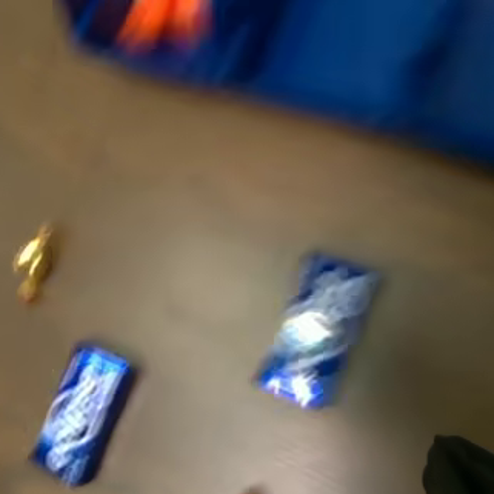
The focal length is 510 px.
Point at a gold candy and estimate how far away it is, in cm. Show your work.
Location: (34, 259)
Opposite edges: (18, 294), (50, 225)
Apparent size = sqrt((50 - 18)^2 + (294 - 225)^2) = 76 px
Physical size: about 5.2 cm
Distance from the camera = focal length * physical size / apparent size = 510 * 5.2 / 76 = 34.9 cm
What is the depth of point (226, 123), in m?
0.325
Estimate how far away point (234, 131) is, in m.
0.322
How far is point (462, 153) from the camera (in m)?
0.266
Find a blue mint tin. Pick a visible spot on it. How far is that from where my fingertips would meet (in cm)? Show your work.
Where the fingertips would meet: at (199, 436), depth: about 9.9 cm
Blue mint tin: at (339, 283), depth: about 26.1 cm
Forward = object depth - fingertip depth = 26.1 - 9.9 = 16.2 cm
Right of the fingertips: about 7.3 cm
Down from the fingertips: about -2.9 cm
Straight-line distance = sqrt(forward^2 + right^2 + down^2) = sqrt(16.2^2 + 7.3^2 + (-2.9)^2) = 18.0 cm
